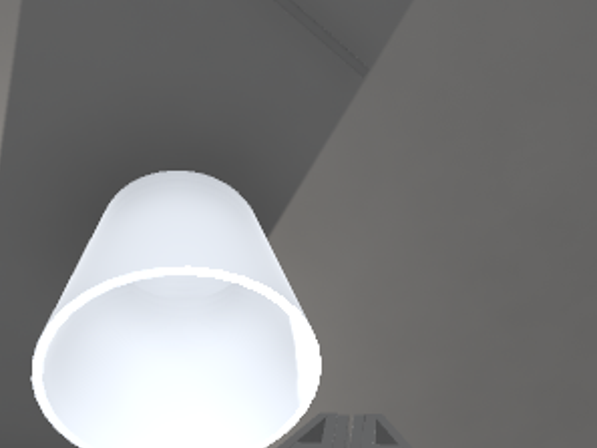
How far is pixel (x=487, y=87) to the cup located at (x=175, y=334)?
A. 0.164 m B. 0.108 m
A
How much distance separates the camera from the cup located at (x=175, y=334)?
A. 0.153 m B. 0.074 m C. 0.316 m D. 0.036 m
C
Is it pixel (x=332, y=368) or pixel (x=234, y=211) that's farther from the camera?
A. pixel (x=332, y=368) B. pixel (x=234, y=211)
A
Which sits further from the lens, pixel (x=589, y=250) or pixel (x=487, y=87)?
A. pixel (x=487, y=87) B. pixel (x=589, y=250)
B
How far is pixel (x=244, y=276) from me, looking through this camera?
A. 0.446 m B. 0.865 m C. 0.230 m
C
